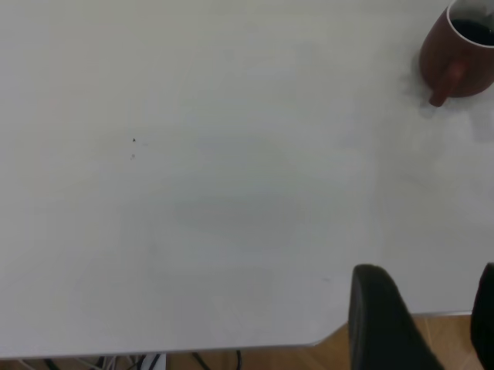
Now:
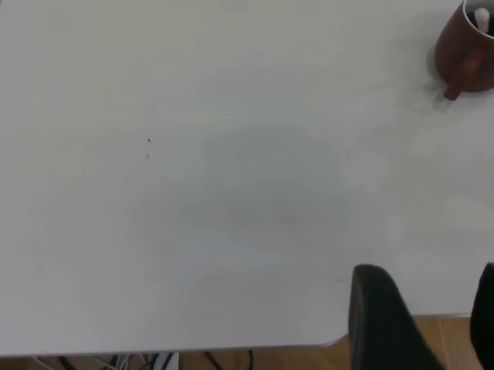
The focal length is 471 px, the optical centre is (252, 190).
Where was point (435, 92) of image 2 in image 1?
[421, 97]
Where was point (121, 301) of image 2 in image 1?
[110, 302]
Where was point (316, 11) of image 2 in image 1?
[304, 16]
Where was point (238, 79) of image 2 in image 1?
[227, 82]
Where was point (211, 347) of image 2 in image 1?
[200, 348]
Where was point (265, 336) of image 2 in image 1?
[252, 337]
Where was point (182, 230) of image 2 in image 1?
[171, 232]
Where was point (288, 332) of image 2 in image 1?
[275, 333]
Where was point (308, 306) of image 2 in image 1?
[295, 307]
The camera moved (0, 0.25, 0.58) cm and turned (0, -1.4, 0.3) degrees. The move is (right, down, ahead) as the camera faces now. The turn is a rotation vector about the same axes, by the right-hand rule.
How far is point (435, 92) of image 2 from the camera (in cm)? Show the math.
Match in image 1: (421, 97)
Lens distortion: small
With the camera's turn undone = (421, 97) rotated by (0, 1.4, -0.3) degrees = (434, 95)
Shift in y = 95 − 92 = 3 px, too small to triangulate
Depth by eye ≈ 56.7 cm
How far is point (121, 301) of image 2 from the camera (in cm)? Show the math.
Match in image 1: (110, 302)
Lens distortion: small
With the camera's turn undone = (110, 302) rotated by (0, 1.4, -0.3) degrees = (123, 302)
Shift in x = 123 − 121 = 2 px, too small to triangulate
Depth by eye ≈ 46.8 cm
